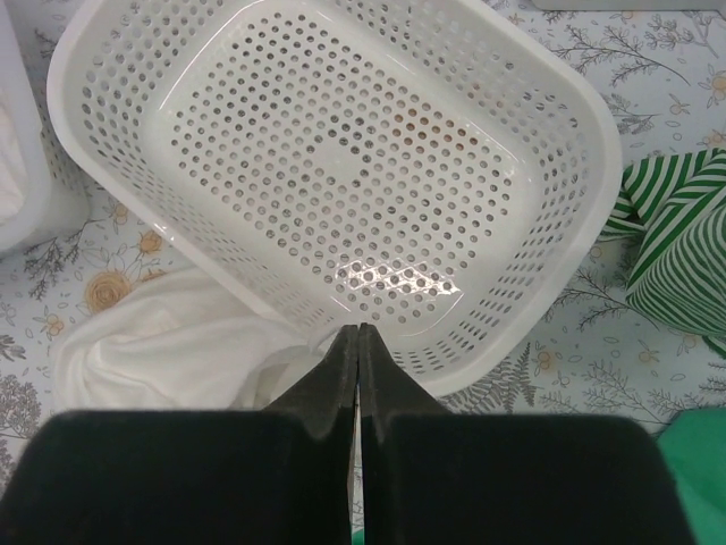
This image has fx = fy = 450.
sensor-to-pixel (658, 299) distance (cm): 26
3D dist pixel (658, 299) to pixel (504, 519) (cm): 28
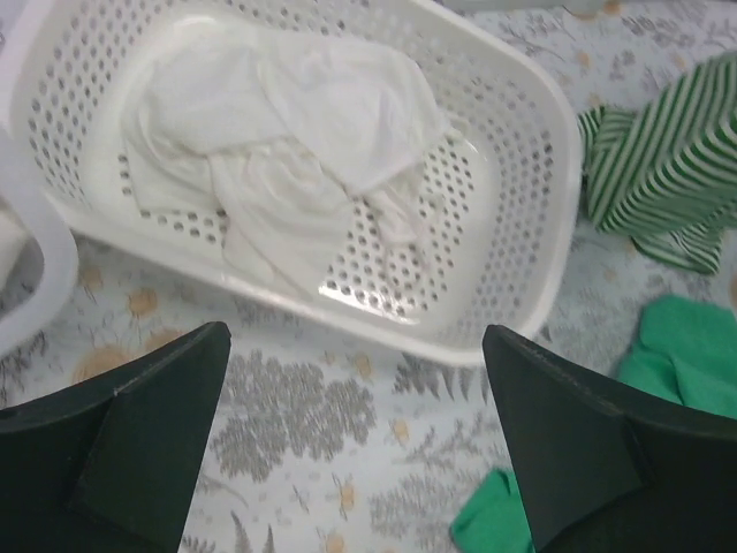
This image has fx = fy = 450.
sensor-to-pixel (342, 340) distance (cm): 35
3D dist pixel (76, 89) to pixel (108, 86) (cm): 4
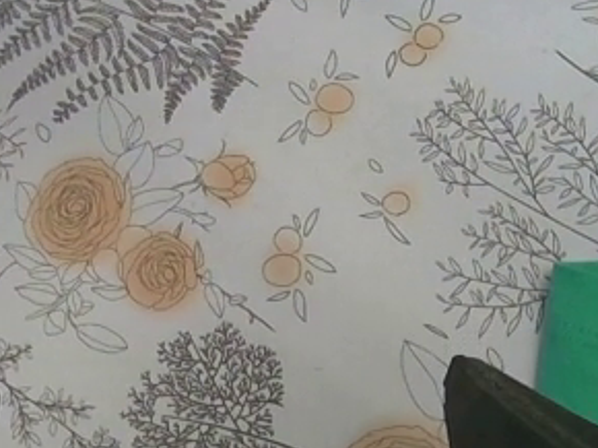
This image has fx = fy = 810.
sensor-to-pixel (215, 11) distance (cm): 30
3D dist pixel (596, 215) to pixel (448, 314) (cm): 5
